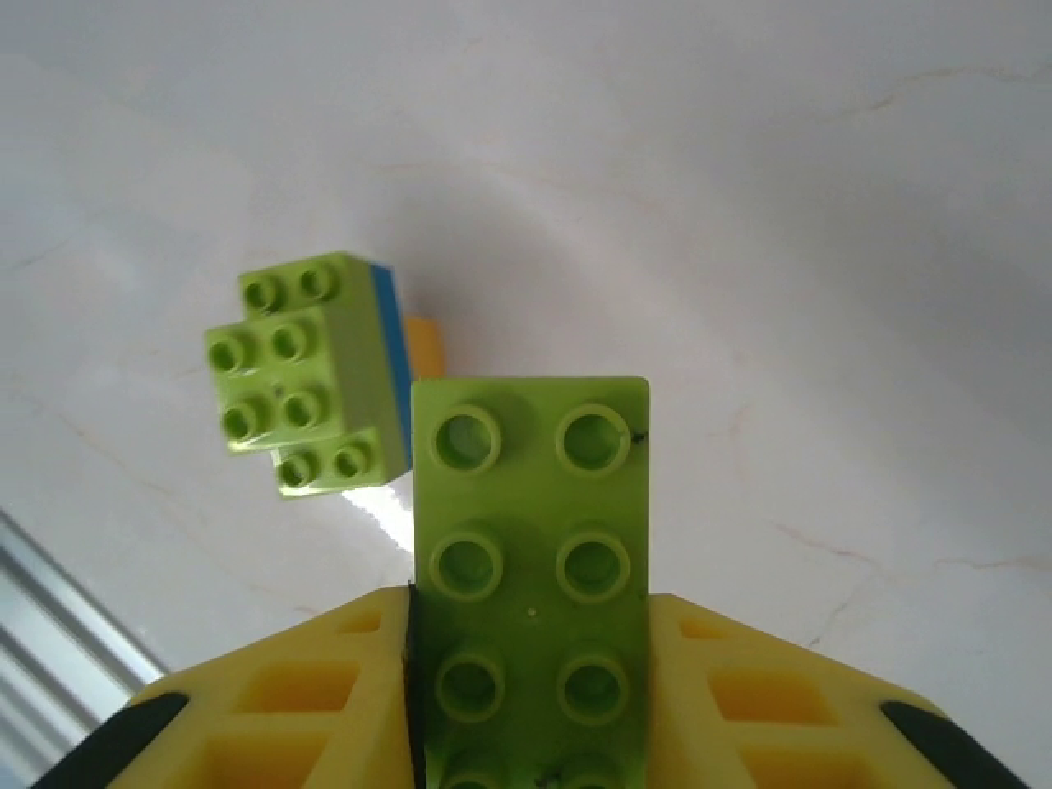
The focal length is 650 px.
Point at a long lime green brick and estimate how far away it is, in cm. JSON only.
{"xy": [531, 467], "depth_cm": 8.1}
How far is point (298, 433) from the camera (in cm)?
15.5
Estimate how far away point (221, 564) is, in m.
0.268
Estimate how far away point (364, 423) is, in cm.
16.4
